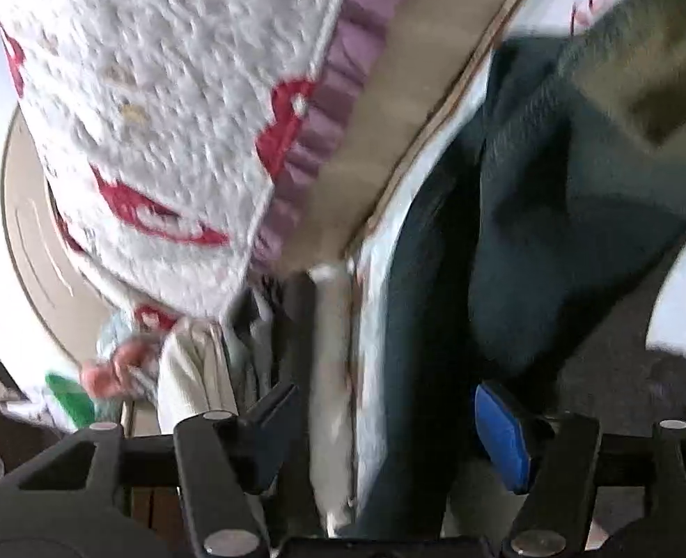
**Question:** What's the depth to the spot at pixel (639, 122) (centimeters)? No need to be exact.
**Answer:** Its depth is about 16 centimeters.

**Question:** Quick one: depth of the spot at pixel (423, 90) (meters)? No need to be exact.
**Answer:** 0.51 meters, roughly.

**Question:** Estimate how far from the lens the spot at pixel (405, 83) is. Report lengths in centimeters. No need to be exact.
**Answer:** Approximately 50 centimeters.

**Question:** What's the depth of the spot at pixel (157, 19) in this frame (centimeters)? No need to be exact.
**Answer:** Approximately 45 centimeters.

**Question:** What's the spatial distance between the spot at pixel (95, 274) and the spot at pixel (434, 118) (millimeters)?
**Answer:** Somewhere around 909 millimeters.

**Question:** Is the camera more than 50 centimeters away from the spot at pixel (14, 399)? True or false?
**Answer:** true

